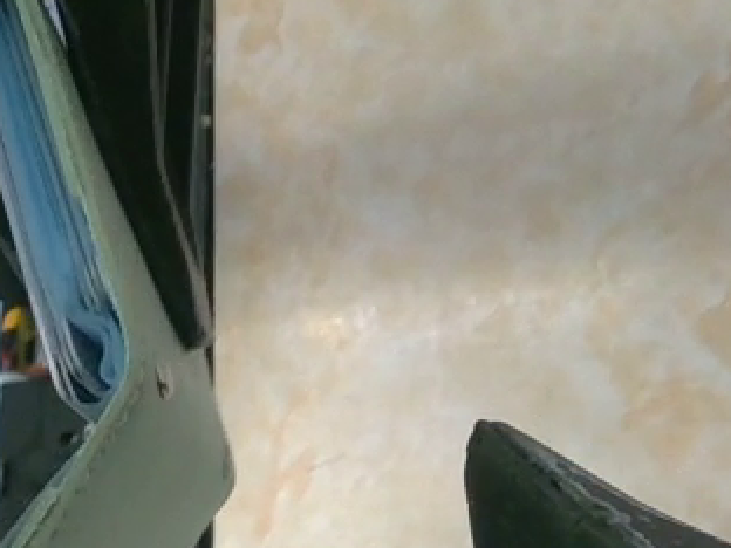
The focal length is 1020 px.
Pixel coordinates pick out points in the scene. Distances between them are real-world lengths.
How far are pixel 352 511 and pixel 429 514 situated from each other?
0.119 feet

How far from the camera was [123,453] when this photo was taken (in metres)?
0.132

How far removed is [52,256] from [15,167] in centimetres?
1.6

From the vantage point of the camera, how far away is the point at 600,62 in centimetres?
52.1

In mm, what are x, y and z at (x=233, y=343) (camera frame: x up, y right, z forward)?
(-36, -70, 523)

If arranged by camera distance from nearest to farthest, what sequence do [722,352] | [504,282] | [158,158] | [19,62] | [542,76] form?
[19,62] → [158,158] → [722,352] → [504,282] → [542,76]

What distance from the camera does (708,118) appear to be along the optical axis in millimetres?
495

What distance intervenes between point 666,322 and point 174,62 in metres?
0.319

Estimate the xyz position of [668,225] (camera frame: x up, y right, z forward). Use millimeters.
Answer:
(21, 134, 481)

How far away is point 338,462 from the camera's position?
19.04 inches

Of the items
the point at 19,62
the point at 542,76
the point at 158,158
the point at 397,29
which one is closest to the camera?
the point at 19,62

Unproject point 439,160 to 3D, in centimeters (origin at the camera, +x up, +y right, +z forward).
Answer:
(5.7, 3.5, 52.8)

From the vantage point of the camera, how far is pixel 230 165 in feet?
1.851

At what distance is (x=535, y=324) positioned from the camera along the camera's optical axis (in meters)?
0.482

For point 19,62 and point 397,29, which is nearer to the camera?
point 19,62

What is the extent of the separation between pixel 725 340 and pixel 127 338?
37.2 centimetres

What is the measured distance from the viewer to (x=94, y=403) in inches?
5.32

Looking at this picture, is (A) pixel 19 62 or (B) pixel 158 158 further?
(B) pixel 158 158

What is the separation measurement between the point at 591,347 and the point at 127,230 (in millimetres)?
340

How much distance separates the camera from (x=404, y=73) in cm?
55.3

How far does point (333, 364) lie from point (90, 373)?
37.0cm

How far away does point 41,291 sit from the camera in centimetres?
13.9

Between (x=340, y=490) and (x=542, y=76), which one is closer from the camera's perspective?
(x=340, y=490)
